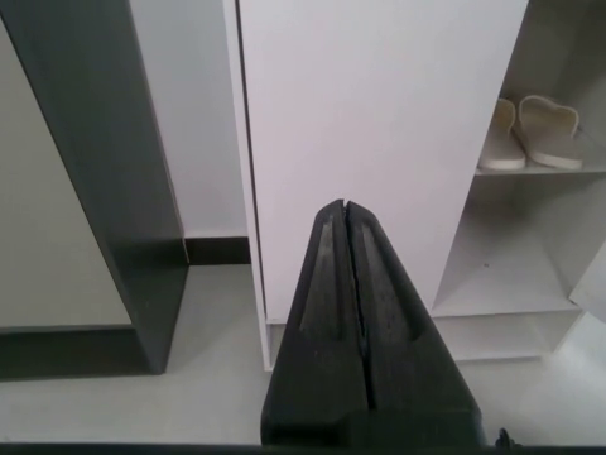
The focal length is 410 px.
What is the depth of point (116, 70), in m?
0.470
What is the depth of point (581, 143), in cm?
52.0
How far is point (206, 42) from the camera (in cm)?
53.8
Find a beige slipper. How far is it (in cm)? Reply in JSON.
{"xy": [547, 124], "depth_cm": 52.3}
